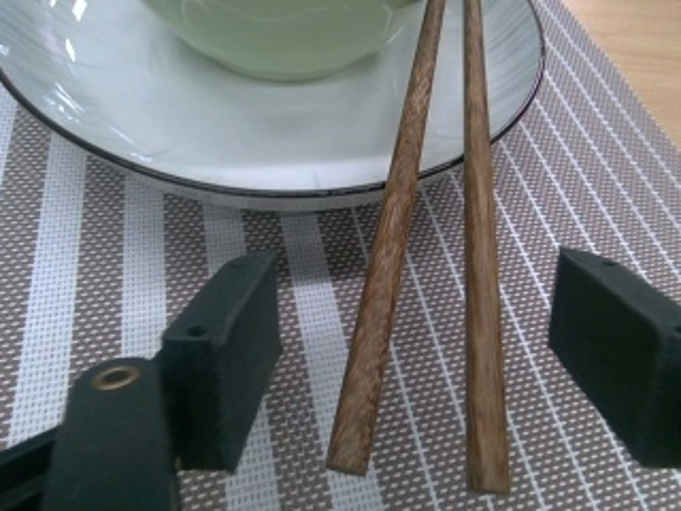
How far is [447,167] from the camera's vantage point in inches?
4.48

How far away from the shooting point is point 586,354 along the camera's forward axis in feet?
0.27

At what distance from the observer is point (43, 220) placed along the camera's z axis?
13.8 cm

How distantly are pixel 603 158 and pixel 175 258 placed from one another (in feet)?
0.52

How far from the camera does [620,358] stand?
7.2 centimetres

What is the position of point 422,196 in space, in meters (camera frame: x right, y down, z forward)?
(0.028, -0.020, 0.155)

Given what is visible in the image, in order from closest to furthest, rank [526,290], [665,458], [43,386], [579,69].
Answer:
[665,458], [43,386], [526,290], [579,69]

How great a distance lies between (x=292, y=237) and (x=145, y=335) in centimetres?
4.8

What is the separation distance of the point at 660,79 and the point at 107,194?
0.24 metres

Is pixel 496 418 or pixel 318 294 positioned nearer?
pixel 496 418

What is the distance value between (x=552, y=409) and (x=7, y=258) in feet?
0.50

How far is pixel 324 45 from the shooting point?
5.52 inches

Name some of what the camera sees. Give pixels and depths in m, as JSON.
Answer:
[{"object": "chopsticks", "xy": [396, 237], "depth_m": 0.082}]

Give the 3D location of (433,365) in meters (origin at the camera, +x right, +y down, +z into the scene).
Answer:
(0.025, 0.030, 0.124)

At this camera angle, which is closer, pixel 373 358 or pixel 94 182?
pixel 373 358

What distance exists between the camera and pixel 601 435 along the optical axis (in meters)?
0.12

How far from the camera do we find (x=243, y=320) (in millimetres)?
73

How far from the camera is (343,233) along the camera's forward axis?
14.4 centimetres
